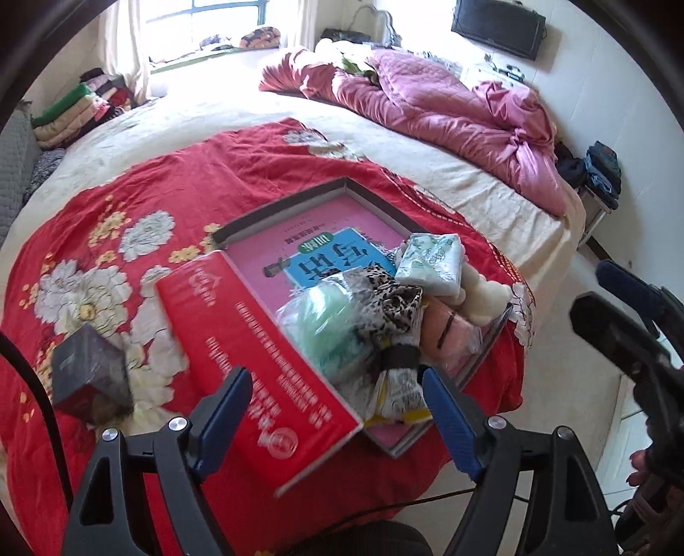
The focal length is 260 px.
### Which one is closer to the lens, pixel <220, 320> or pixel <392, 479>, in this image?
pixel <220, 320>

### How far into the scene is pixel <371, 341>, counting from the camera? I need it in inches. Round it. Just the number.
8

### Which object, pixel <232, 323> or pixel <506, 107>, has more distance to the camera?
pixel <506, 107>

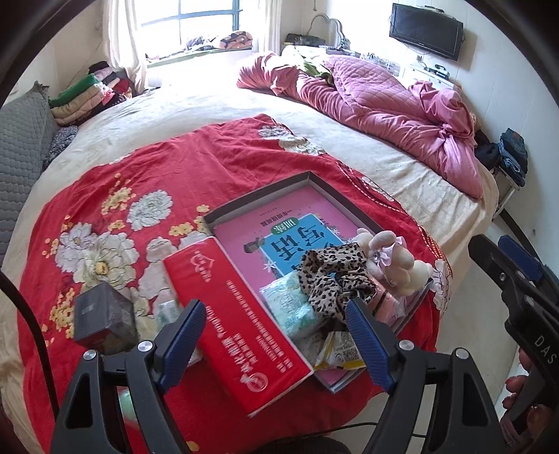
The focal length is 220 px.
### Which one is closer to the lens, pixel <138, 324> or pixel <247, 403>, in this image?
pixel <247, 403>

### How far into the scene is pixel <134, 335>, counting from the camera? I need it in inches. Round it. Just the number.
9

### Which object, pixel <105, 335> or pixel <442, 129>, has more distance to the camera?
pixel <442, 129>

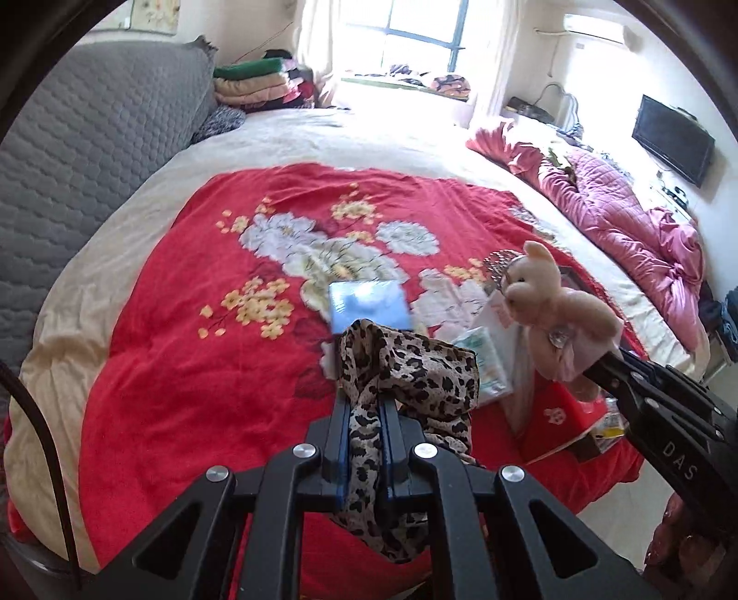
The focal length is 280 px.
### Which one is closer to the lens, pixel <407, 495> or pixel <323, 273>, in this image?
pixel <407, 495>

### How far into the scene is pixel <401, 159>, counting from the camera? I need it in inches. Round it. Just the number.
31

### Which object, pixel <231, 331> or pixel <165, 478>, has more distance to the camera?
pixel <231, 331>

